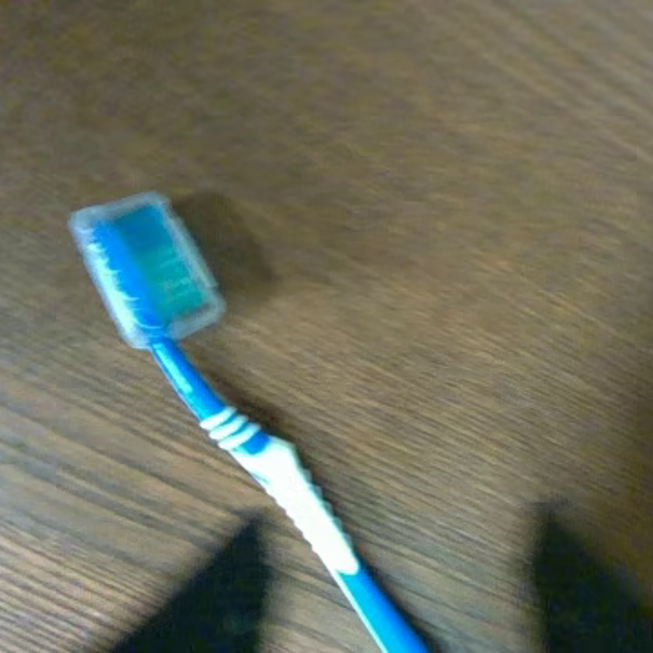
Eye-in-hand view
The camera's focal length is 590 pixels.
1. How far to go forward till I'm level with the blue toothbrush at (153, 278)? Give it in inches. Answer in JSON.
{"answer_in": 2.5}
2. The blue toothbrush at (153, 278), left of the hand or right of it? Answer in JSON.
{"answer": "left"}
